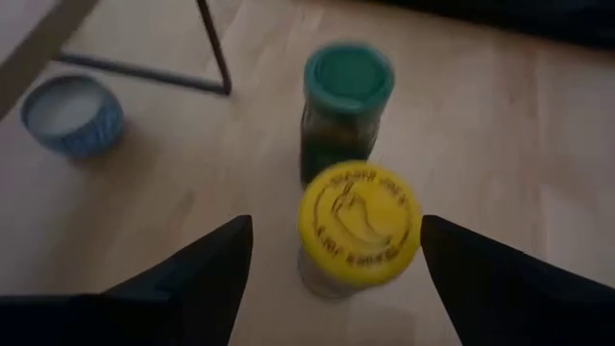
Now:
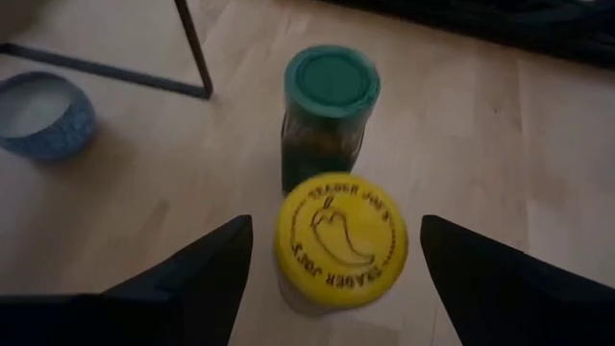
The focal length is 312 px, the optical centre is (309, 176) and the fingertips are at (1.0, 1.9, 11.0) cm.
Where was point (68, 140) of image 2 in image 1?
[100, 137]
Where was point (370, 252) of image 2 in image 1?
[387, 233]
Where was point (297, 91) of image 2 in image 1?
[316, 85]
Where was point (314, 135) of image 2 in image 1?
[332, 126]
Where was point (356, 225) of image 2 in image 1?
[374, 209]
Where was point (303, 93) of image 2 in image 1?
[321, 87]
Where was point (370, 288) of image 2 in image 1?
[388, 267]
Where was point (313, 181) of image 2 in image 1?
[333, 169]
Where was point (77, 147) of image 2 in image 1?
[107, 144]
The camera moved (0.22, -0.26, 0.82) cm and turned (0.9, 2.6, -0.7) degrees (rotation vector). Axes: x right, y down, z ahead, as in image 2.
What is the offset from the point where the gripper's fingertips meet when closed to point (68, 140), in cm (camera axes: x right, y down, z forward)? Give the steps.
In image 1: (100, 137)
Lens distortion: small
Without the rotation = (100, 137) rotated by (-0.9, -2.6, 0.7) degrees = (80, 138)
Parallax in x = 80 - 68 = 12 px
Pixels from centre = 80 - 309 = -229 px
Depth = (focal length * move right - pixels from centre * move ahead) / parallax = (312 * 0.22 - (-229) * 0.82) / 12 = (68.64 - (-187.78)) / 12 = 256.42 / 12 = 21.4 cm
Right of the camera ~ -16.8 cm
Down from the camera ~ -2.4 cm
From the fingertips = (right, down, depth) - fingertips = (-16.8, -2.4, 21.4) - (1.0, 1.9, 11.0) = (-17.8, -4.3, 10.4) cm
If I closed now, would that point be between the fingertips? no
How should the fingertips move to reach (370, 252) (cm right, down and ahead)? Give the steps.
In image 1: (387, 233)
Lens distortion: small
Without the rotation = (387, 233) rotated by (-0.9, -2.6, 0.7) degrees = (372, 238)
Parallax in y = 238 - 252 = -14 px
Pixels from centre = 238 - 176 = 62 px
Depth = (focal length * move down - pixels from centre * move ahead) / parallax = (312 * (-0.26) - 62 * 0.82) / (-14) = (-81.12 - 50.84) / (-14) = -131.96 / (-14) = 9.4 cm
Right of the camera = (x - centre x) * depth / focal length = (370 - 309) * 9.4 / 312 = 1.8 cm
Down from the camera = (y - centre y) * depth / focal length = (252 - 176) * 9.4 / 312 = 2.3 cm
From the fingertips = (right, down, depth) - fingertips = (1.8, 2.3, 9.4) - (1.0, 1.9, 11.0) = (0.8, 0.4, -1.6) cm
If I closed now, would that point be between the fingertips? yes
